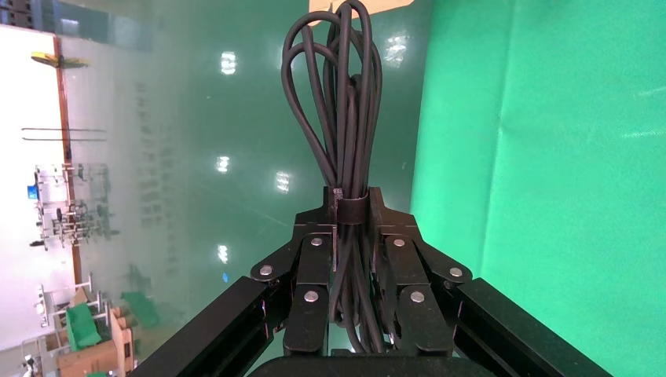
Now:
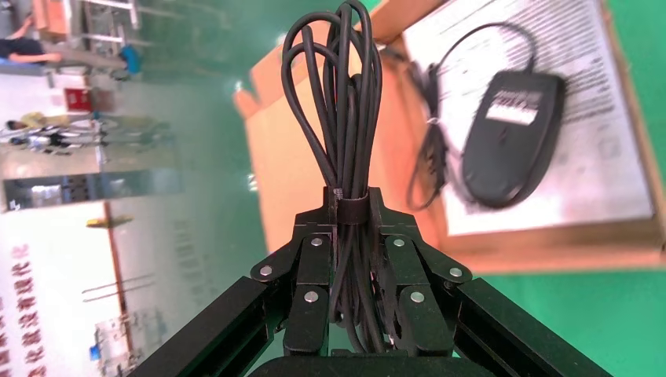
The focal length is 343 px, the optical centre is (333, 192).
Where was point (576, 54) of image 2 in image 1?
out of view
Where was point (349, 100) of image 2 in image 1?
moved
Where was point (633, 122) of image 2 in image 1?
out of view
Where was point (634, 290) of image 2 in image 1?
out of view
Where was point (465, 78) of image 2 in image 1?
out of view
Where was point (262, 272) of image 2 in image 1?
on the gripper
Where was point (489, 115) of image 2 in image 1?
out of view
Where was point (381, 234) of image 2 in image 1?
on the gripper
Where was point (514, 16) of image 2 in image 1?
out of view
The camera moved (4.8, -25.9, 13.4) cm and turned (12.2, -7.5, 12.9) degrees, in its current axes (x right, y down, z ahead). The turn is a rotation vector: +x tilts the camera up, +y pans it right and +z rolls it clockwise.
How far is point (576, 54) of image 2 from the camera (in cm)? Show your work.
In image 1: out of view, so can't triangulate
Estimated depth ~ 22.8 cm
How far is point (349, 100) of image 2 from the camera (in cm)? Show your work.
In image 1: it moved, so can't triangulate
Estimated depth ~ 14.5 cm
